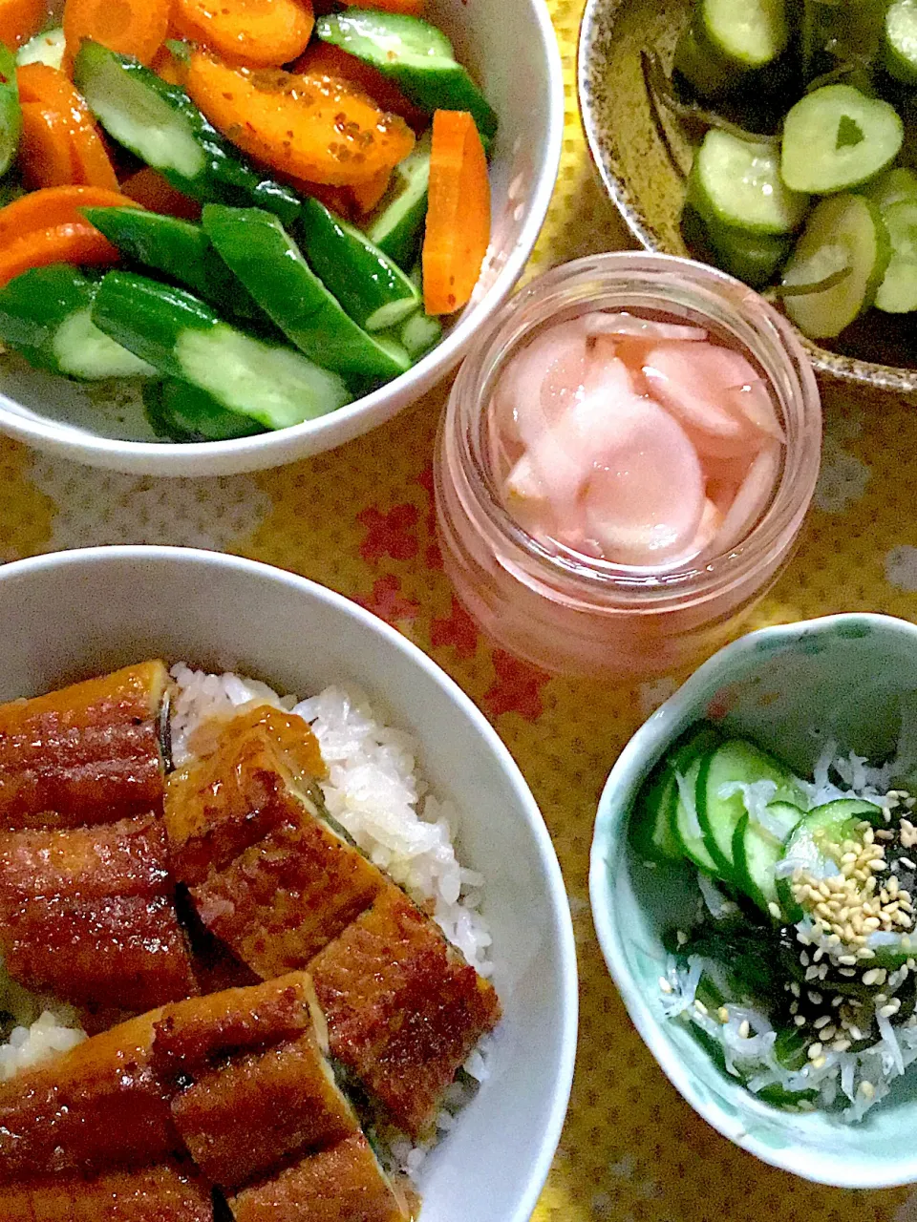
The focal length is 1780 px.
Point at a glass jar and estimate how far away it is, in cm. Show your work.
Position in the image: (597, 589)
Opposite edges: (549, 670), (699, 266)
Size in the image = √((699 − 549)² + (670 − 266)²) = 431 px
Real size ≈ 9.3 cm
Depth = focal length × real size ÷ size in the image = 1780 × 9.3 ÷ 431 = 38.4 cm
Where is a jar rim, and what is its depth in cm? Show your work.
Position in the image: (675, 302)
Opposite edges: (540, 276), (763, 562)
Size in the image = √((763 − 540)² + (562 − 276)²) = 363 px
Real size ≈ 7.8 cm
Depth = focal length × real size ÷ size in the image = 1780 × 7.8 ÷ 363 = 38.2 cm
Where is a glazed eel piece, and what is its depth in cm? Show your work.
Position in the image: (326, 916)
Opposite edges: (208, 758), (446, 1085)
Size in the image = √((446 − 208)² + (1085 − 758)²) = 404 px
Real size ≈ 8.0 cm
Depth = focal length × real size ÷ size in the image = 1780 × 8.0 ÷ 404 = 35.2 cm
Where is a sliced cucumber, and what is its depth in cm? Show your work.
Position in the image: (213, 352)
Opposite edges: (98, 293), (330, 410)
Size in the image = √((330 − 98)² + (410 − 293)²) = 260 px
Real size ≈ 5.4 cm
Depth = focal length × real size ÷ size in the image = 1780 × 5.4 ÷ 260 = 37.0 cm
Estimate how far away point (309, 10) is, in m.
0.392
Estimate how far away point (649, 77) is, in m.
0.412
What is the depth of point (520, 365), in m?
0.389
